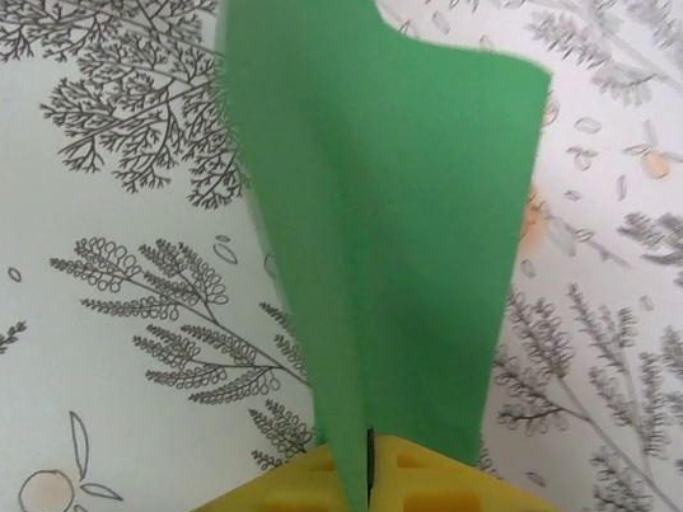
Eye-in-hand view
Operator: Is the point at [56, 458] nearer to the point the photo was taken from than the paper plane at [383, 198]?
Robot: Yes
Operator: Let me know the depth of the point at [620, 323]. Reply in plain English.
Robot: 0.128 meters from the camera.
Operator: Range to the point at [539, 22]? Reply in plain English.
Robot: About 0.162 meters from the camera.
